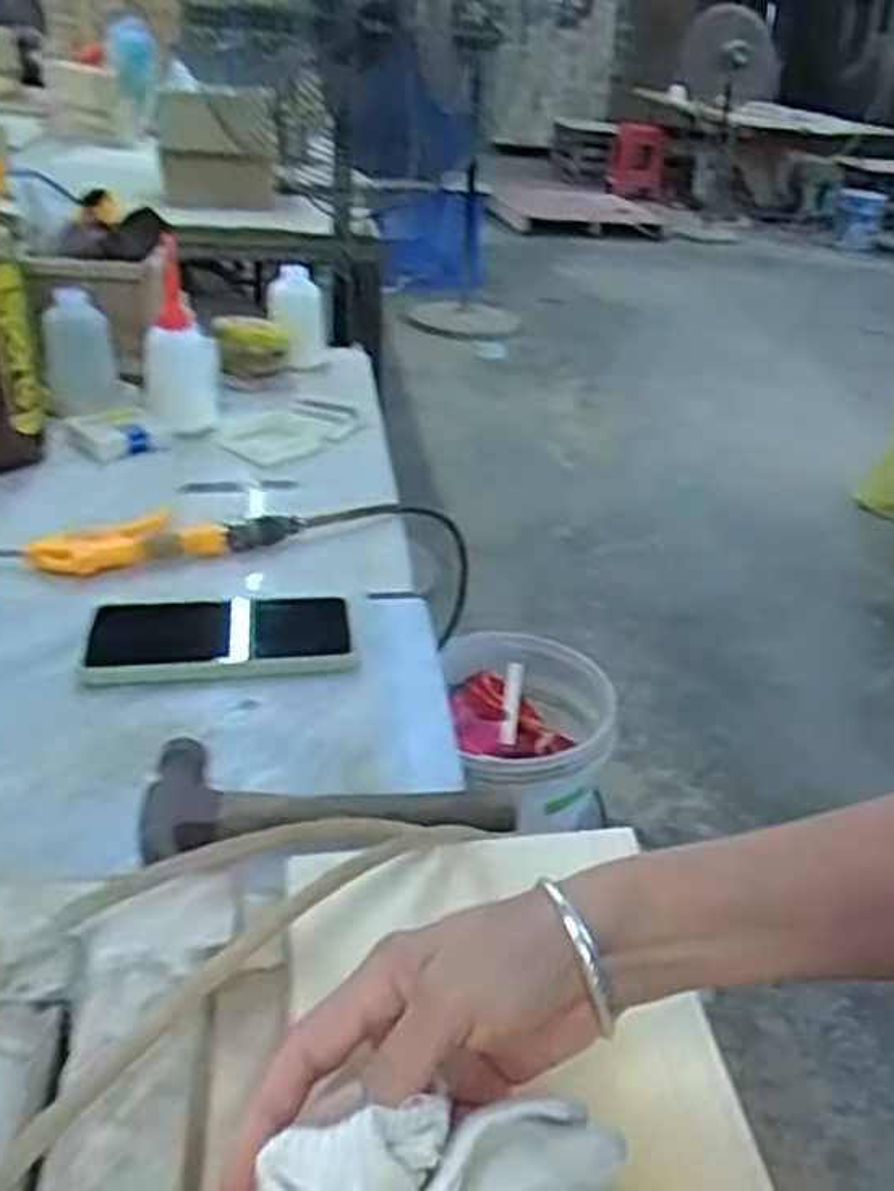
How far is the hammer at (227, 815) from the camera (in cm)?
52.9
